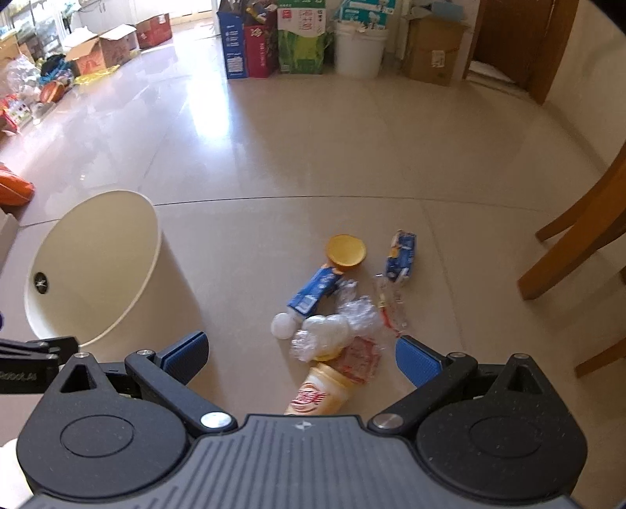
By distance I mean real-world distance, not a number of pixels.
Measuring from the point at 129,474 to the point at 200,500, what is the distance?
0.59 inches

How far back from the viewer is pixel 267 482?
40mm

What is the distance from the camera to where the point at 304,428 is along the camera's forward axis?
0.185 feet

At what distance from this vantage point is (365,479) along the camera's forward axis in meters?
0.04

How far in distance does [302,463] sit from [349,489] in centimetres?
1.1

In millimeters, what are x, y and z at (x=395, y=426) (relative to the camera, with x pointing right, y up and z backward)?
(17, -34, -56)

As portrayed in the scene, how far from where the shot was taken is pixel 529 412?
0.165 feet

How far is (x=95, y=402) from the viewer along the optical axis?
5.2 cm

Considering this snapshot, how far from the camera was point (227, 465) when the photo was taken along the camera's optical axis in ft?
0.14

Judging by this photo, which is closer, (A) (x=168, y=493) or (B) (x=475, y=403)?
(A) (x=168, y=493)

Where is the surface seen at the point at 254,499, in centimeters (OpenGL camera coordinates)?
(-1.0, -3.7, -3.6)

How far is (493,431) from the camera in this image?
1.88 inches

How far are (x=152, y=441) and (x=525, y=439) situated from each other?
0.08 m

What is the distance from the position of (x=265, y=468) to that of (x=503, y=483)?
44mm

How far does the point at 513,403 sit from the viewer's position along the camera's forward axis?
0.06 m

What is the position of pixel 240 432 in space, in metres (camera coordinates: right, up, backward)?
(-0.016, -0.034, -0.053)

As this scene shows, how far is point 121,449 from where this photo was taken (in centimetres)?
4.0

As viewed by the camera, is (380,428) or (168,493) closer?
(168,493)
